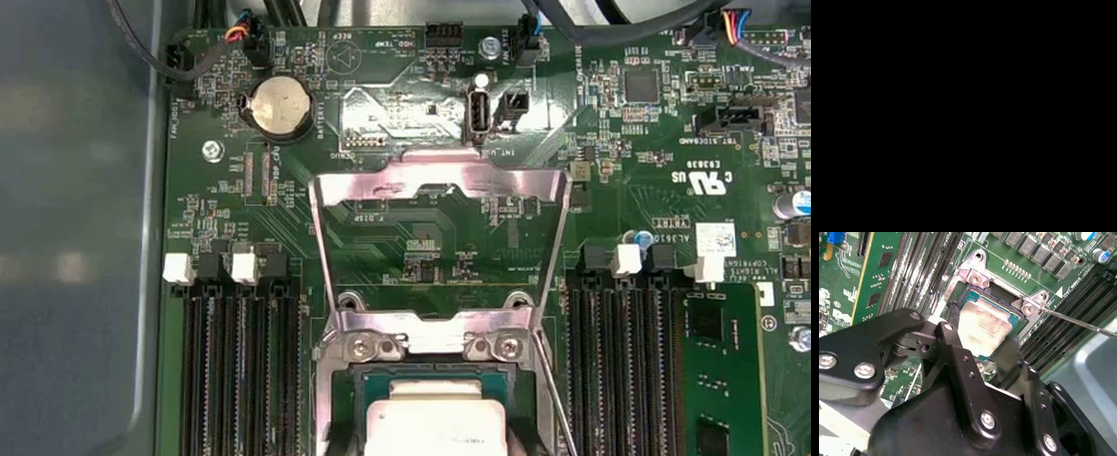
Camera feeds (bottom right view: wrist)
Input: Is it the spot at pixel [1116, 347] or the spot at pixel [877, 388] that's farther from the camera?
Output: That's the spot at pixel [1116, 347].
Input: So how far away from us is the flat silver-grey square cpu at [981, 325] in this picture?
Output: It's 14.6cm away.
Input: What's the z-distance of the spot at pixel [841, 255] from the camera?
Output: Looks like 12.7cm.
Input: Which of the spot at pixel [1081, 355] or the spot at pixel [837, 447] is the shorter distance from the camera?
Output: The spot at pixel [1081, 355], I think.
Input: What's the depth of the spot at pixel [958, 339] in this frame?
Output: Around 10.4cm.
Input: How far away does the spot at pixel [886, 392] sit from the point where this was shot?
Output: Maybe 21.2cm.
